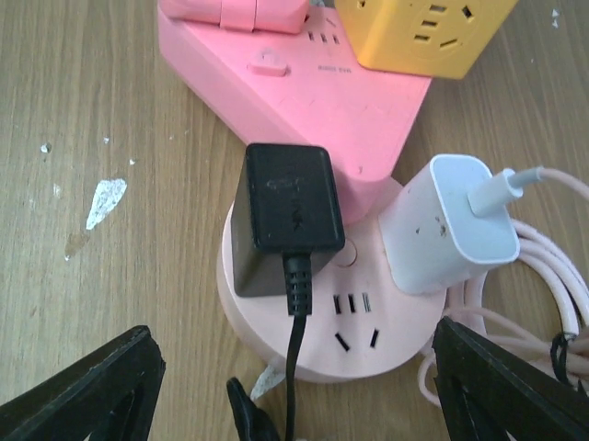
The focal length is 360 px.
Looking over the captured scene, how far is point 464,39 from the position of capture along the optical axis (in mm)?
157

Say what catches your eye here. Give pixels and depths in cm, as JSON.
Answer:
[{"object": "round pale pink socket", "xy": [368, 340], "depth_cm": 14.2}, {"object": "white plug", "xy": [451, 225], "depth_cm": 12.0}, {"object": "black plug", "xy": [284, 210], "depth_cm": 9.9}]

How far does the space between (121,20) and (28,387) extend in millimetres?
192

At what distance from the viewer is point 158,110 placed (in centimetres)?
19.2

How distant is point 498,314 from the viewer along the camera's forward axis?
0.20m

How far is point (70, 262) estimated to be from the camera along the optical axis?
0.17m

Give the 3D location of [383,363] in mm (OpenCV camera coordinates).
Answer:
(34, 55, 141)

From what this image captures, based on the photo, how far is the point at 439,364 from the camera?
92mm

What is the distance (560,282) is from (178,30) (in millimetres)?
238

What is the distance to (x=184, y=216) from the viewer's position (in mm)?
181

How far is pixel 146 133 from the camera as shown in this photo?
188mm

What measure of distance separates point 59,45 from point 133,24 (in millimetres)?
41

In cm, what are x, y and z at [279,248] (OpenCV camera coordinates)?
(-0.4, 0.7, 9.5)

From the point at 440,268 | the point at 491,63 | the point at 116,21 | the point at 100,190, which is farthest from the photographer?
the point at 491,63

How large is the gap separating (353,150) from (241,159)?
7.7 centimetres

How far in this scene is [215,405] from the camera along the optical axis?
163mm

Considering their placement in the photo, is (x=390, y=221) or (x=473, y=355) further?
(x=390, y=221)

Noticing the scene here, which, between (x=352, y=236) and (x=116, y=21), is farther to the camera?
(x=116, y=21)
